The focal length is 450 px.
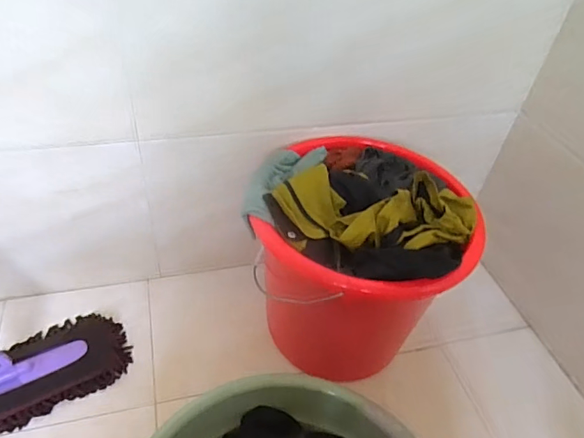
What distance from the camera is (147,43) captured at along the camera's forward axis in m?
0.705

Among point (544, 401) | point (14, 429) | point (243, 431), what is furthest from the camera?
point (544, 401)

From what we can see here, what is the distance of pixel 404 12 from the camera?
2.641 feet

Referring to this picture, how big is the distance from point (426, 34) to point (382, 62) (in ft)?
0.301

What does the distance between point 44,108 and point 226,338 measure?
562 millimetres

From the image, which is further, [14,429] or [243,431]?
[14,429]

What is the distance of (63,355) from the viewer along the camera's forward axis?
0.867 m

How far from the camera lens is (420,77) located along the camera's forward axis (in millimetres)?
895

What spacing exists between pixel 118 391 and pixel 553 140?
1017 millimetres

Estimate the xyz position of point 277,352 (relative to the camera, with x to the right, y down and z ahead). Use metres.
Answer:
(-0.030, 0.279, 0.942)

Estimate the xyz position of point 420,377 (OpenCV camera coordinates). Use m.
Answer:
(0.270, 0.335, 0.966)

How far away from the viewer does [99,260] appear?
3.238ft

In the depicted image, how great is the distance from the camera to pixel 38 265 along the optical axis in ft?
3.122

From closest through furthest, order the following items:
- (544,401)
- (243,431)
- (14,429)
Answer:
(243,431) → (14,429) → (544,401)

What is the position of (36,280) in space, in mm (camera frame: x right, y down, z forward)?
(-555, 134, 965)

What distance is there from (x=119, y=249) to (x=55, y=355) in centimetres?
24.5

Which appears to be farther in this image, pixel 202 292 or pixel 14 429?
pixel 202 292

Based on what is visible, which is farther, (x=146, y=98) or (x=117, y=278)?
(x=117, y=278)

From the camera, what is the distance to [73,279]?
98.8 centimetres

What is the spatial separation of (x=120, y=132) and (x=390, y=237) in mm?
501

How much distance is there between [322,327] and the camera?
85.7 cm

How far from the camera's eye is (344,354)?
33.99 inches

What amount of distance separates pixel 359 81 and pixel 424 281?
0.411 metres
